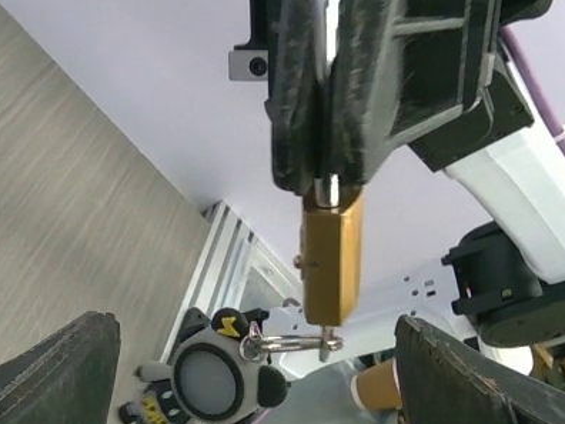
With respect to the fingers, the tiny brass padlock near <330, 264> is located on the right.
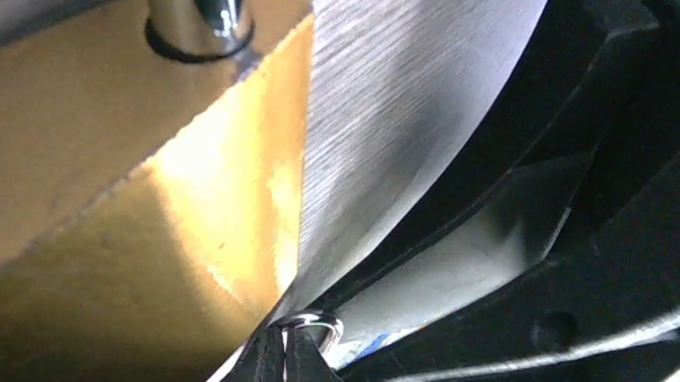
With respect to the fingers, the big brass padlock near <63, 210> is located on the left.
